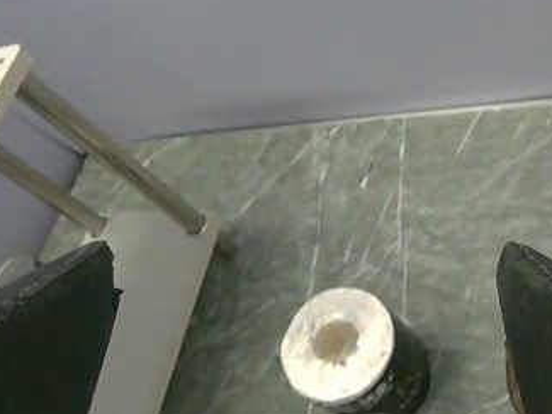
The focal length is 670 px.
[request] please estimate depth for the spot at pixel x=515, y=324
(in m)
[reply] 0.134 meters.
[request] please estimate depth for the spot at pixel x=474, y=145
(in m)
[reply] 0.707 meters.
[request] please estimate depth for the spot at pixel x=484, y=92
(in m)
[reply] 0.724 meters.
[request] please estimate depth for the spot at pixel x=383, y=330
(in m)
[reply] 0.536 meters.
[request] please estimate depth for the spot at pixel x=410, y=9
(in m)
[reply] 0.646 meters.
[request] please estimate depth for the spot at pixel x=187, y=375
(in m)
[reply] 0.751 meters.
